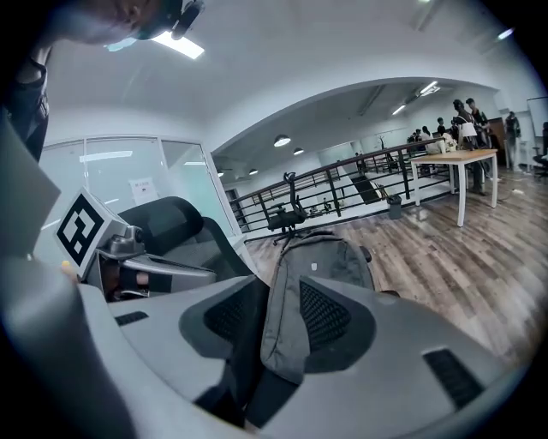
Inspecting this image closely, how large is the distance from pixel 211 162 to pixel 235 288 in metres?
3.12

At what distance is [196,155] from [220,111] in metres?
1.11

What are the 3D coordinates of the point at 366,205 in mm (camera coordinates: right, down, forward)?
(1700, -190, 2176)

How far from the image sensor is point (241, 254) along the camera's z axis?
2.123 ft

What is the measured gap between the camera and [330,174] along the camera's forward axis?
201.7cm

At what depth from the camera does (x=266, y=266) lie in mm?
1739

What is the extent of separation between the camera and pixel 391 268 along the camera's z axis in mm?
859

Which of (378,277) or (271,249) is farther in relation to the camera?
(271,249)

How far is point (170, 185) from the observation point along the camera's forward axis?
64.52 inches

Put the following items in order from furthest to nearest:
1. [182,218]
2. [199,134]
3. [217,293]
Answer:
1. [199,134]
2. [182,218]
3. [217,293]

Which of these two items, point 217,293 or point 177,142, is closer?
point 217,293

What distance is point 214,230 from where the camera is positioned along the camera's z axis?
0.50m

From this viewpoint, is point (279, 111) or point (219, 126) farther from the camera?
point (219, 126)

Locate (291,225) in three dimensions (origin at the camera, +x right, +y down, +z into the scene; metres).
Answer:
(0.226, 0.164, 1.982)

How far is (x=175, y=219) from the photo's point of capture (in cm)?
36.1

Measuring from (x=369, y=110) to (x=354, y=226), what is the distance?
220.50 inches

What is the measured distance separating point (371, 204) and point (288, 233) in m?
1.67

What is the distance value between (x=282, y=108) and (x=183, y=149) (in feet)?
6.43

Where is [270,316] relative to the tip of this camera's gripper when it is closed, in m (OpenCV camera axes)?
(-0.015, 0.270, 0.241)

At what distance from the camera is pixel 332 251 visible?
0.36 metres

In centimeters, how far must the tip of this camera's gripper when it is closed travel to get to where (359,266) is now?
28.6

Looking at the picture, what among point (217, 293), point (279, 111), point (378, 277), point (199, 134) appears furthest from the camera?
point (199, 134)

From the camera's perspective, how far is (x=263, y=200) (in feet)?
8.79

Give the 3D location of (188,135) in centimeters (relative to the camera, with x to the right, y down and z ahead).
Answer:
(-174.5, -157.1, 202.0)

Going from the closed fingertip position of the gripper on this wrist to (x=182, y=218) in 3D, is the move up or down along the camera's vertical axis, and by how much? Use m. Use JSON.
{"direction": "up", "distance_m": 0.043}

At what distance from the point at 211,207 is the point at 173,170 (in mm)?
999

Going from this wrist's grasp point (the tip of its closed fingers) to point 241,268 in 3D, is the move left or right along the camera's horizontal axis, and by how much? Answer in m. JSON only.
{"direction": "left", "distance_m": 0.133}
